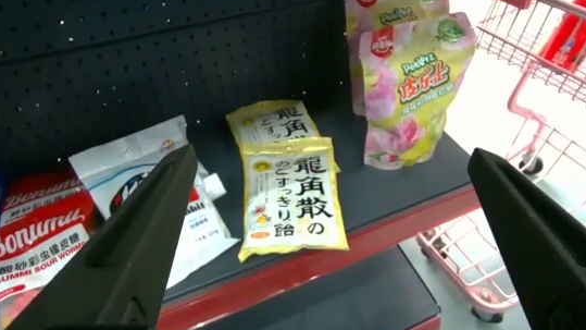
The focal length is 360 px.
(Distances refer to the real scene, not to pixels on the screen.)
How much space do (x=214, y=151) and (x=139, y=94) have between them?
13.6 cm

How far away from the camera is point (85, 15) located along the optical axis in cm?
45.0

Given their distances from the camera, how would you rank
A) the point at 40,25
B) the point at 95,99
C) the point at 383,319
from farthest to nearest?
the point at 383,319 > the point at 95,99 > the point at 40,25

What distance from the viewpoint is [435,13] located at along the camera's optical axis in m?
0.548

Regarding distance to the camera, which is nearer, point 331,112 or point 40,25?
point 40,25

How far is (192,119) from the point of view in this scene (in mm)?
599

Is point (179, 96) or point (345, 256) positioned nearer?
point (345, 256)

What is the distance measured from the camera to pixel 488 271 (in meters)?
0.936

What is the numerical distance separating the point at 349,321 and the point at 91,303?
0.778 metres

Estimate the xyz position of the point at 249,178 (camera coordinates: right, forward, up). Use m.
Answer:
(-0.059, 0.496, -0.019)

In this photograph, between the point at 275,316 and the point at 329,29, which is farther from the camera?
the point at 275,316

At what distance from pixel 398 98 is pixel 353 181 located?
5.24 inches

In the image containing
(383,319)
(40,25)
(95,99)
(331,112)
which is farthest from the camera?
(383,319)

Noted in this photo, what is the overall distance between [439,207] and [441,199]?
1.2 centimetres

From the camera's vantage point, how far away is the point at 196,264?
420 millimetres

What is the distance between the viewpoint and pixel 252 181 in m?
0.489

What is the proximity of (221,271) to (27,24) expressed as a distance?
0.367 meters

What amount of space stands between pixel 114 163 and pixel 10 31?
0.187 metres

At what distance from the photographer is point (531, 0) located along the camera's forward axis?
47.1cm

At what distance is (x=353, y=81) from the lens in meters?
0.575

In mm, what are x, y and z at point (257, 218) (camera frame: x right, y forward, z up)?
(-44, 443, -67)

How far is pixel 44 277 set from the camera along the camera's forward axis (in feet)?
1.309

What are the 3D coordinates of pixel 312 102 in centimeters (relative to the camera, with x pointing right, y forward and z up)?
(3.5, 63.8, 10.9)
